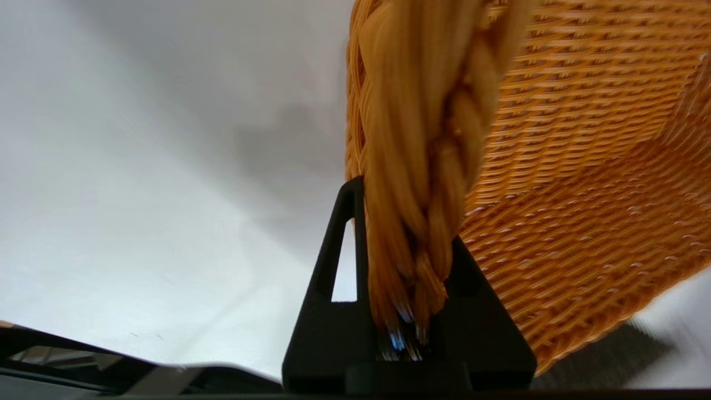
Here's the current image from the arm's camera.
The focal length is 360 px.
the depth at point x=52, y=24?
12.4 cm

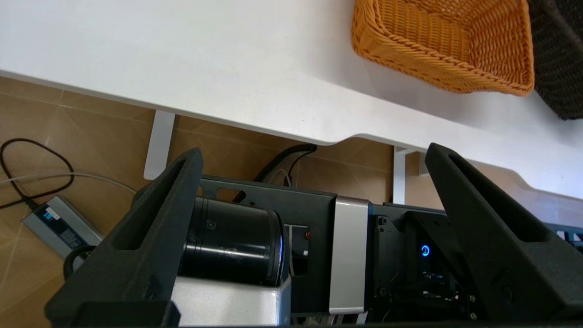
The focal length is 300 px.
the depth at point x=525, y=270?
6.9 cm

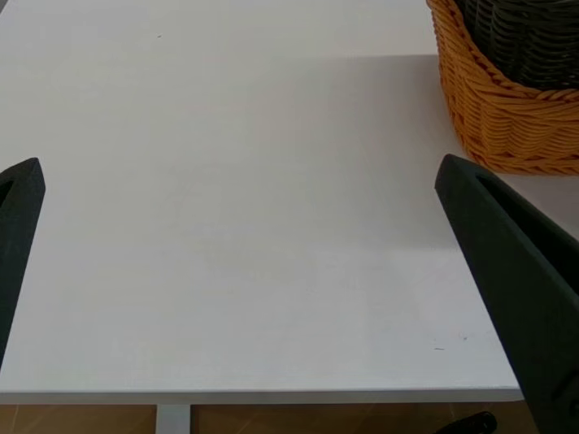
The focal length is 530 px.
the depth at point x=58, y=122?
40.6 cm

